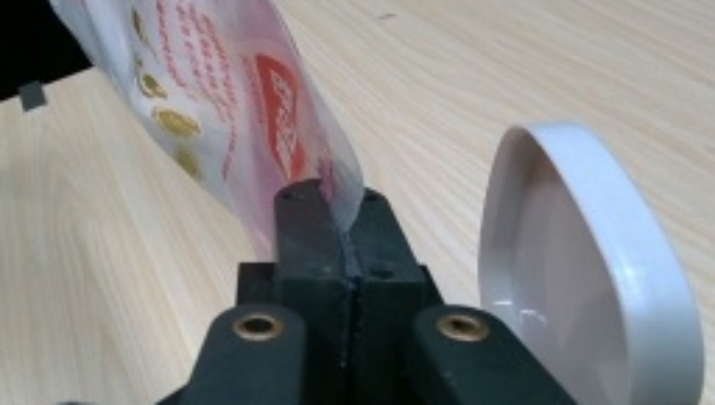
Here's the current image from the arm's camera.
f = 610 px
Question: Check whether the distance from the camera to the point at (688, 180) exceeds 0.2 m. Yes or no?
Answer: yes

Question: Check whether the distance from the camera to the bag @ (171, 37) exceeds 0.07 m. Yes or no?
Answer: yes

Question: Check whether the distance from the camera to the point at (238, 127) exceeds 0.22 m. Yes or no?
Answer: no

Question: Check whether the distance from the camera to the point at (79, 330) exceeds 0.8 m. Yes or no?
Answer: no

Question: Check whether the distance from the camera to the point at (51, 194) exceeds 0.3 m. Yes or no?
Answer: yes

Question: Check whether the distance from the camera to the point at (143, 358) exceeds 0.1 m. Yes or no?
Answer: yes

